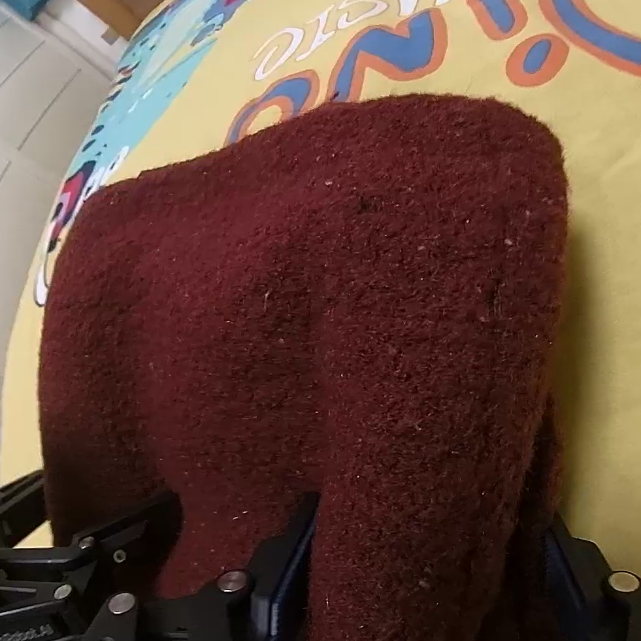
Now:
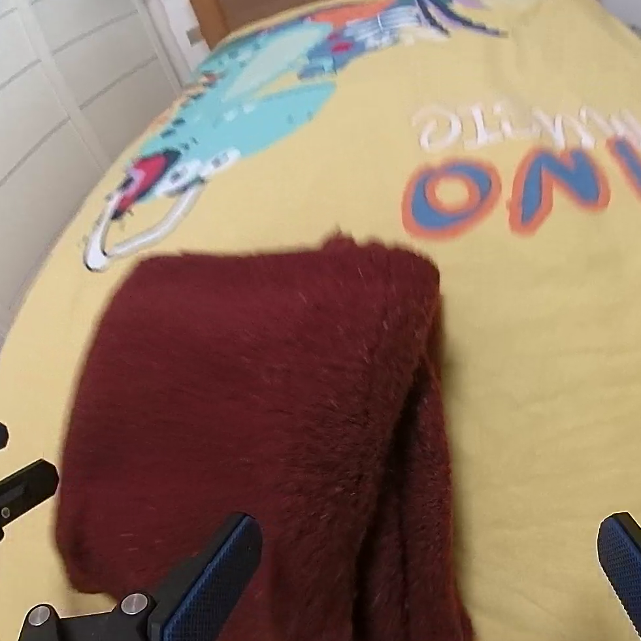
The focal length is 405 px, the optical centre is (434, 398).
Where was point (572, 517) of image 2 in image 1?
hidden
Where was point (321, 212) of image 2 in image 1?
hidden
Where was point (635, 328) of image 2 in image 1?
hidden
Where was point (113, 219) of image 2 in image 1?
[49, 251]
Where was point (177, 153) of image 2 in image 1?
[93, 164]
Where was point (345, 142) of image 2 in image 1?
[199, 102]
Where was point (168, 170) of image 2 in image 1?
[84, 185]
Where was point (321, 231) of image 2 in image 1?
hidden
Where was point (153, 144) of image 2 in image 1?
[78, 161]
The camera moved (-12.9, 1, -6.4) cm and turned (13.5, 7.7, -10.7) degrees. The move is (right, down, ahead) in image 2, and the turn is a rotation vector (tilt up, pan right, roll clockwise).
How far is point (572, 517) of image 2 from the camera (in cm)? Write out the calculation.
Match in image 1: hidden, so can't triangulate
Depth: about 18.6 cm
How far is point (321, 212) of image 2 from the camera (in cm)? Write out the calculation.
Match in image 1: hidden, so can't triangulate
Depth: about 31.7 cm
